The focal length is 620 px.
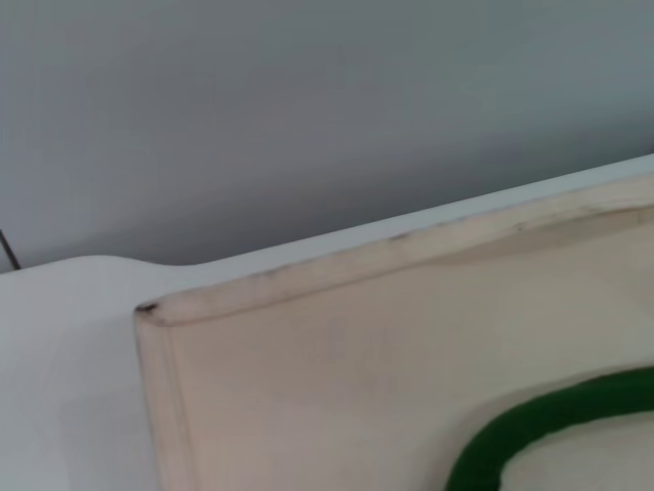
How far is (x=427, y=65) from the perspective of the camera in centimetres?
31.1

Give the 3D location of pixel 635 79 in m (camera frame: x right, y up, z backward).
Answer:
(0.186, 0.100, -0.371)

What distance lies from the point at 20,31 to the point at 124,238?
11.6cm

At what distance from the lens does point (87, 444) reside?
256 millimetres

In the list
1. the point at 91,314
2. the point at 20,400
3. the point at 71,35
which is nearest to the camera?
the point at 71,35

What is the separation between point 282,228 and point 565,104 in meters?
0.180

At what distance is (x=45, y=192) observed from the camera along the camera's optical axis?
29.0 cm

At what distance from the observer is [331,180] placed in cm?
34.1

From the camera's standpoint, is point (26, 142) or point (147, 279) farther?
point (147, 279)

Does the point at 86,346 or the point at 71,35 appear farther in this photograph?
the point at 86,346

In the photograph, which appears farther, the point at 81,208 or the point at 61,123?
the point at 81,208

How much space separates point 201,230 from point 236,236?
0.021 metres

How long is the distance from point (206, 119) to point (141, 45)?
0.045m

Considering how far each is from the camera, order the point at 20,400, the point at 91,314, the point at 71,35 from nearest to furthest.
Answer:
the point at 71,35
the point at 20,400
the point at 91,314

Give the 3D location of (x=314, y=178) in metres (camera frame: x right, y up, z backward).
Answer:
(-0.003, 0.038, -0.336)

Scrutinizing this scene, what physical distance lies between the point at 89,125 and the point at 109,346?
10.0 centimetres

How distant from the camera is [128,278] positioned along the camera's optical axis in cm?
31.0

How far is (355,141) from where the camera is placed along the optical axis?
0.329 metres

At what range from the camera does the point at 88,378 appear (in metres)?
0.276

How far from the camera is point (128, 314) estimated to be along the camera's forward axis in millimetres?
299

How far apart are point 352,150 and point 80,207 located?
140 millimetres

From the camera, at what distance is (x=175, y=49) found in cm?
26.2

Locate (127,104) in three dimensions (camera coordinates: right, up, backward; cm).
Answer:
(-8.3, 6.2, -27.1)
